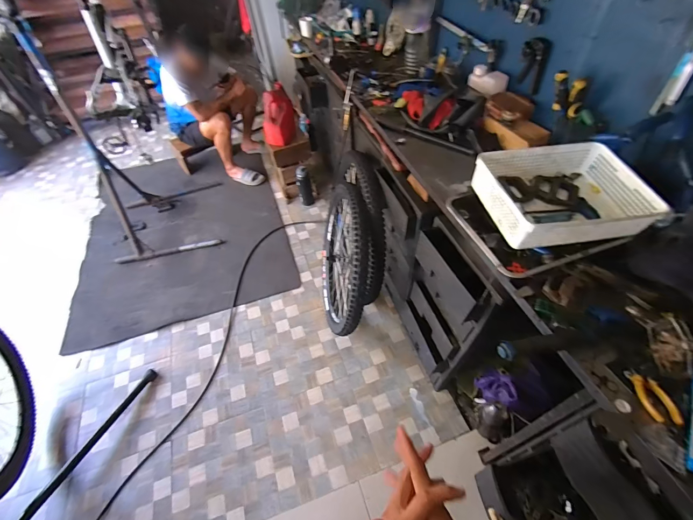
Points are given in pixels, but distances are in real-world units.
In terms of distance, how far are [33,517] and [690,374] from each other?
193.9cm

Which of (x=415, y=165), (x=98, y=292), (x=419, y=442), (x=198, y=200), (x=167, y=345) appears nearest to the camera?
(x=415, y=165)

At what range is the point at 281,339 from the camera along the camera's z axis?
166.0 cm

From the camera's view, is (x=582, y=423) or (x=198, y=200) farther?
(x=198, y=200)

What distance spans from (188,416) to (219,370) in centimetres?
22.1

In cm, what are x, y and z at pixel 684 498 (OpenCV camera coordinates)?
(53.0, 37.4, 51.3)

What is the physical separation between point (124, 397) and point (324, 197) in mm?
1595

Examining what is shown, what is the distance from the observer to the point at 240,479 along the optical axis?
50.50 inches

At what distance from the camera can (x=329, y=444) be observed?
1347mm

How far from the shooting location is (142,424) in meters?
1.421

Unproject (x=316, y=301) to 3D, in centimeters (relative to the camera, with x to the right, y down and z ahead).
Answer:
(-16.2, 22.3, 177.2)

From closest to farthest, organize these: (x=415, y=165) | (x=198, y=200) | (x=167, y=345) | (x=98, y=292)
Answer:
(x=415, y=165)
(x=167, y=345)
(x=98, y=292)
(x=198, y=200)

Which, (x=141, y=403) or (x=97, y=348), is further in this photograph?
(x=97, y=348)

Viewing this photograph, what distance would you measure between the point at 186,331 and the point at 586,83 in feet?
6.181

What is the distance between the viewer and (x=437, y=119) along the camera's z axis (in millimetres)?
1174

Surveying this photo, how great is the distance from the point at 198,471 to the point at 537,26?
193.4 cm

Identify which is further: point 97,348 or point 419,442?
point 97,348

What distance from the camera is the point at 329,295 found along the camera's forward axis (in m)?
1.691

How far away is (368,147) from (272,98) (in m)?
0.775

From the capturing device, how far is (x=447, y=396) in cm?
143.1

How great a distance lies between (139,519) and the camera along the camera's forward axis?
3.995 feet

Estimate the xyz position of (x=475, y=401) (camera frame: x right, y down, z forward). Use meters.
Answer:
(0.555, 0.611, 1.409)

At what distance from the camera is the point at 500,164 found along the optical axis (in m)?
0.807
